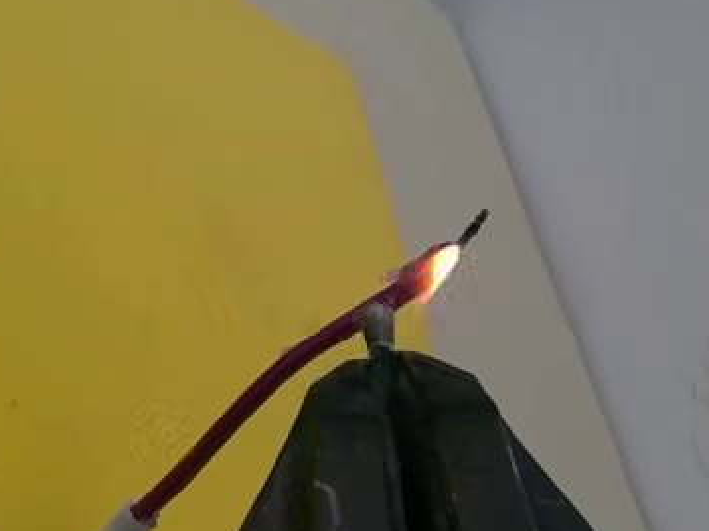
The z-distance from the camera to the point at (415, 482) is 7.4 cm.
From the viewpoint of this photo, the point at (672, 360) is 61.2 cm away.
Looking through the camera, the point at (409, 364) is about 9.0 cm away.
The depth of the point at (666, 456) is 59.7 cm.
Straight-line distance, the point at (415, 482) to the point at (0, 316): 19.9 cm.
Of the two, the point at (212, 336) and the point at (109, 389), the farther is the point at (212, 336).
From the lens, the point at (0, 316) is about 23.5 cm away.
